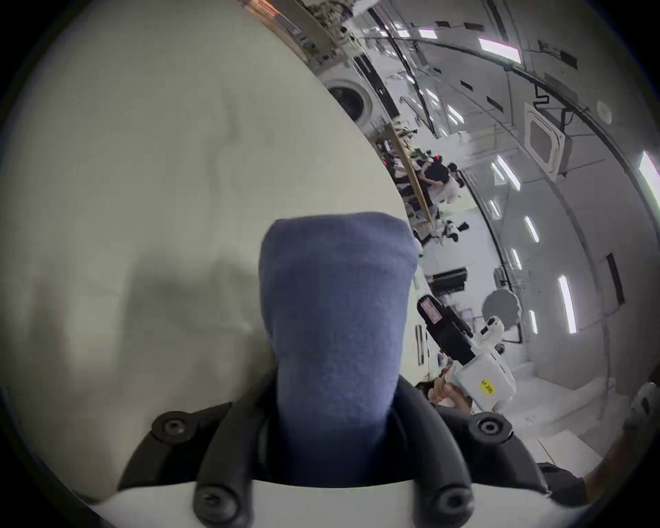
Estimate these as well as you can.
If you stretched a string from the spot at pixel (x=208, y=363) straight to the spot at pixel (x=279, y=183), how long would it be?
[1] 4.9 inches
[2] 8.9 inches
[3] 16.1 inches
2

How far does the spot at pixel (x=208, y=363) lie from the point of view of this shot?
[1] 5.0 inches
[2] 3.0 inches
1

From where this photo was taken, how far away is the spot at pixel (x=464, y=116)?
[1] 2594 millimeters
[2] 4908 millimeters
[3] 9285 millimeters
2

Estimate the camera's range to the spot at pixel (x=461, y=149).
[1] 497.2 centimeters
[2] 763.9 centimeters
1

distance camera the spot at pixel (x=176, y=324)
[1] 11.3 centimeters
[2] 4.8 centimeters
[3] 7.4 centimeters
1

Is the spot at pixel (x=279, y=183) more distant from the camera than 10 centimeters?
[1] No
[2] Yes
2

